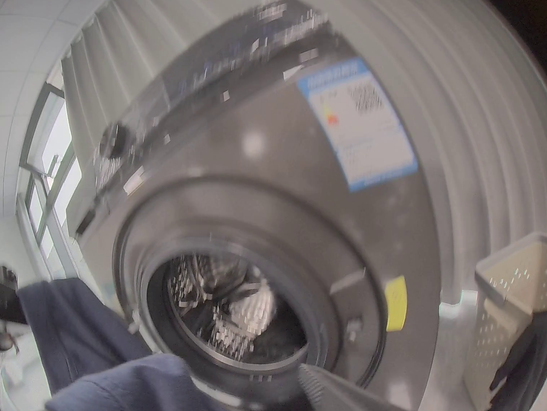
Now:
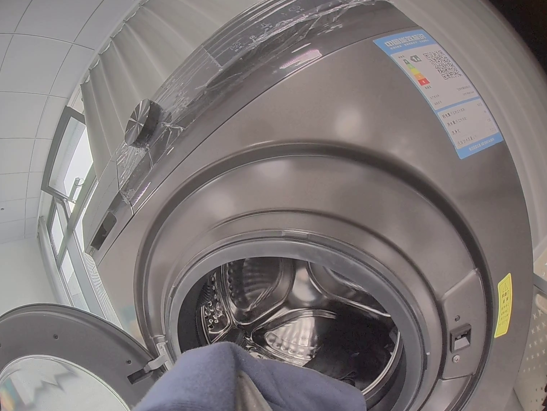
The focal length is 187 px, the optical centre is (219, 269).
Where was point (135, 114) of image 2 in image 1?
[107, 132]
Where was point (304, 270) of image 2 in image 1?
hidden
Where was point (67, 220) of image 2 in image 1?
[46, 197]
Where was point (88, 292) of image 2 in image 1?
[69, 266]
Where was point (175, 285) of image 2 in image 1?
[144, 269]
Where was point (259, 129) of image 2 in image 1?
[198, 161]
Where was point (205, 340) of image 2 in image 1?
[172, 311]
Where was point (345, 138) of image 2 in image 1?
[258, 173]
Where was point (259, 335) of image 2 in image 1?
[225, 306]
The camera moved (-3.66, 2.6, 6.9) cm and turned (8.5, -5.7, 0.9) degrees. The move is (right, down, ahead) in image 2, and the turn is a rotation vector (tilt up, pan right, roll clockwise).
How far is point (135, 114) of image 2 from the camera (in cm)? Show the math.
Match in image 1: (107, 132)
Lens distortion: too large to triangulate
Depth ≈ 17.5 cm
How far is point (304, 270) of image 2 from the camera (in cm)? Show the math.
Match in image 1: hidden, so can't triangulate
Depth ≈ 41.3 cm
